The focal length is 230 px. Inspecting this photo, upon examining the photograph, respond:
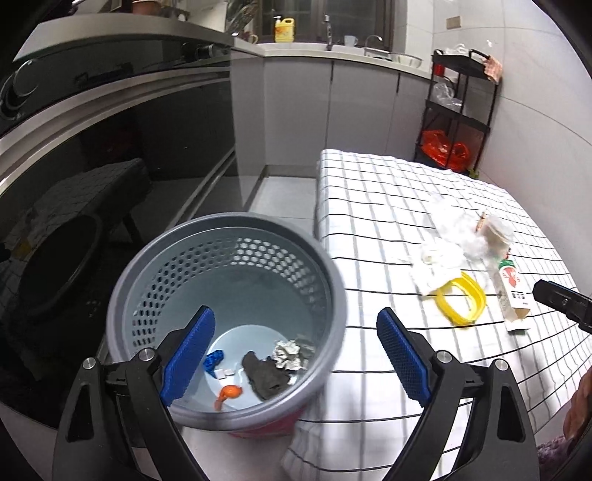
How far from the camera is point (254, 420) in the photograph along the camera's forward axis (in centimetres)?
12.9

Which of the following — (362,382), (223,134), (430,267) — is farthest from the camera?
(223,134)

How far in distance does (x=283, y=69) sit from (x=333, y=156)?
793mm

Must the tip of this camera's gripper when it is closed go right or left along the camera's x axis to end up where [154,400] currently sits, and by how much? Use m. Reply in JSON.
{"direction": "left", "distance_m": 0.042}

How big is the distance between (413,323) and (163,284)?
0.330 meters

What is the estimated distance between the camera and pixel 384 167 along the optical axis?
508 mm

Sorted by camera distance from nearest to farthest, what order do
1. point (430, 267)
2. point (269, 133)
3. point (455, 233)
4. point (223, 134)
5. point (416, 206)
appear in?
point (430, 267)
point (455, 233)
point (416, 206)
point (223, 134)
point (269, 133)

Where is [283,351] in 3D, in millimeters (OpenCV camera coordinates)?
(-24, 187, 381)

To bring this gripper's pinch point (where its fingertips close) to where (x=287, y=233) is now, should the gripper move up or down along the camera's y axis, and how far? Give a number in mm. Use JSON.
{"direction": "up", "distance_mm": 53}

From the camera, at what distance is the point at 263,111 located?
1.063 metres

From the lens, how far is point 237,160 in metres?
0.791

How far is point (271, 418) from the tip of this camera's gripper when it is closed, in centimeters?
9.4

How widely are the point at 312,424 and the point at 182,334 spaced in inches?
6.59

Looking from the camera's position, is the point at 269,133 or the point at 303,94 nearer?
the point at 303,94

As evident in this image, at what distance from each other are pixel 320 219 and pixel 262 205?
821 mm

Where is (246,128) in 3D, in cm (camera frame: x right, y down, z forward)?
(-20.7, -50.0, 83.9)

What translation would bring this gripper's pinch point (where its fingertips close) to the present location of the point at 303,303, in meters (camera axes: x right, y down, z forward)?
(0.010, 0.044, 0.187)

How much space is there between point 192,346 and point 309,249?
19.8 cm

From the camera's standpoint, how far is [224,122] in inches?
23.83

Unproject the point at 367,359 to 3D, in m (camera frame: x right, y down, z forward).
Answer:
(0.066, 0.104, 0.187)

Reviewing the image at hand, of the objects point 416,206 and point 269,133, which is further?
point 269,133

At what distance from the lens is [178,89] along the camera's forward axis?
0.332 m

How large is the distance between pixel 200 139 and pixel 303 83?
798mm

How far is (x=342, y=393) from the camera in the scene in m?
0.164

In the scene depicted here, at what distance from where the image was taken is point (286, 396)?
0.469 ft

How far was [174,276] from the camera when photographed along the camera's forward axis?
303mm

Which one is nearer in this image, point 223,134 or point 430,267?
point 430,267
